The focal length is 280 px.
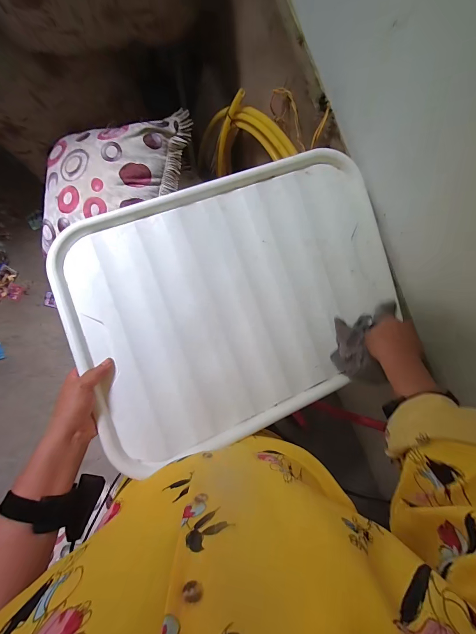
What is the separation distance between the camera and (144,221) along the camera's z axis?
45.9cm

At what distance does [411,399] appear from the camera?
351 millimetres

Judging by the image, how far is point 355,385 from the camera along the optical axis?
121.3 cm

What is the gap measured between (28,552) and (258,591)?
284 mm

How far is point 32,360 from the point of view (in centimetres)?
121.2

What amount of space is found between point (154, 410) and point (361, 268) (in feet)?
1.412

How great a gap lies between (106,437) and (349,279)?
0.470 meters

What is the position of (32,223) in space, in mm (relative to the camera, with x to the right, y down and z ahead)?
(-781, -354, 1077)

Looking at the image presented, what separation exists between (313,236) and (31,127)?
88.7cm

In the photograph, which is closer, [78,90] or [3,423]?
[78,90]

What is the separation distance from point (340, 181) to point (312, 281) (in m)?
0.181

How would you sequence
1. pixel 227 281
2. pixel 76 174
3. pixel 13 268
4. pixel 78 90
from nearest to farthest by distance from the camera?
pixel 227 281, pixel 76 174, pixel 78 90, pixel 13 268

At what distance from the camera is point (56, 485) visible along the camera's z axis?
0.334 m

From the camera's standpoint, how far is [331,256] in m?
0.514

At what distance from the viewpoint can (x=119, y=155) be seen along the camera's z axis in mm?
720

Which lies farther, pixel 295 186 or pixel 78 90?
pixel 78 90

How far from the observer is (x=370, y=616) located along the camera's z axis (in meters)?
0.145

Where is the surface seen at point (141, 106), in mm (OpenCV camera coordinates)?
(-321, -699, 941)

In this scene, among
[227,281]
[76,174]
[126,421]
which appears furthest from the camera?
[76,174]

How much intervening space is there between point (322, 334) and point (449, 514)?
0.299 meters

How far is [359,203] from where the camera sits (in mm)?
496

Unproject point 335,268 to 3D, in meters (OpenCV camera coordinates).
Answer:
(0.178, -0.089, 0.516)

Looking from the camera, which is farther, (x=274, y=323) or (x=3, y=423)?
(x=3, y=423)
